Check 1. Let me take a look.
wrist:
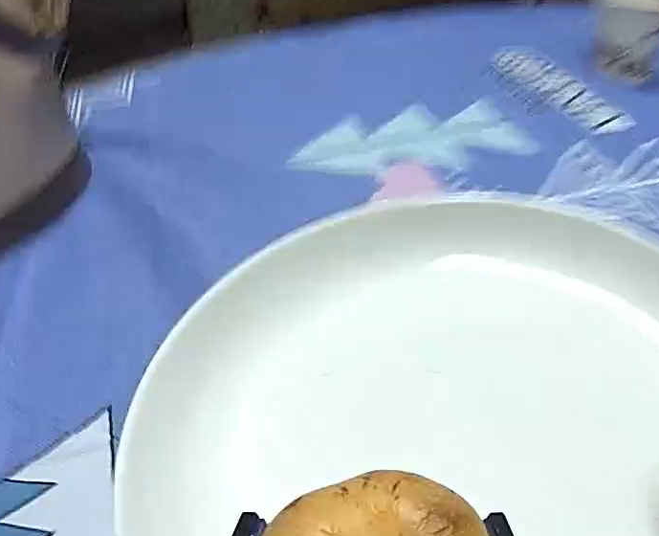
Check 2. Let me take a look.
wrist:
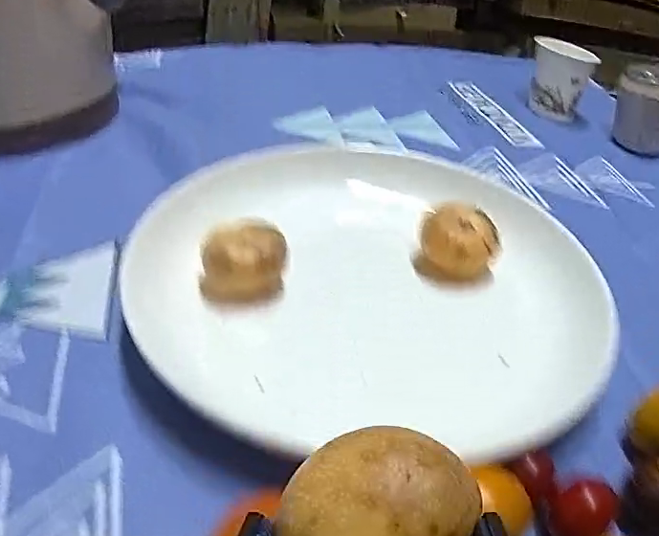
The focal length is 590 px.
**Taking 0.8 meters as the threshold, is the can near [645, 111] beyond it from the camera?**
No

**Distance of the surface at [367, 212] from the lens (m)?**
0.384

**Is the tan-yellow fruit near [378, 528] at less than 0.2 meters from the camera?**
Yes

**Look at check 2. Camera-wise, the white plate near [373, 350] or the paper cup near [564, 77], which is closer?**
white plate

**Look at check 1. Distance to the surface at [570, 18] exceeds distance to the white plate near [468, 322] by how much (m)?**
0.367

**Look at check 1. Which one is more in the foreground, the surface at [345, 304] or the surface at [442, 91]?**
surface at [345, 304]

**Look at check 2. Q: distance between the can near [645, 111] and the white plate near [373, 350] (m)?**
0.453

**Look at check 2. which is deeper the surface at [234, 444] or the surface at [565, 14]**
surface at [565, 14]

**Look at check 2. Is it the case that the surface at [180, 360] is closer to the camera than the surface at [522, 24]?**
Yes

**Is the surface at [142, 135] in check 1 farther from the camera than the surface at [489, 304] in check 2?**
Yes

